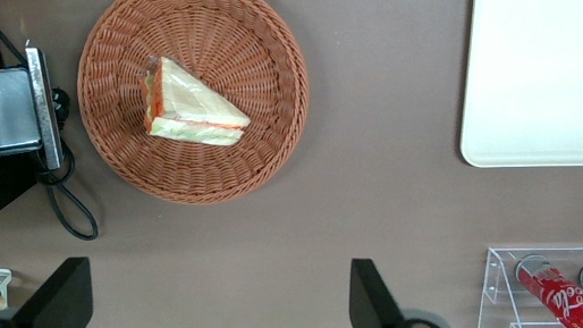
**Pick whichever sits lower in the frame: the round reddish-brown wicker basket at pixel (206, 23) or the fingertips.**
the fingertips

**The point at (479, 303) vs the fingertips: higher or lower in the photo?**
lower

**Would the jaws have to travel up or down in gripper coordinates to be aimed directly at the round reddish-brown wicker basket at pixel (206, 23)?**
up

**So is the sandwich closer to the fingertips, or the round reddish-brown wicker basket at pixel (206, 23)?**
sandwich

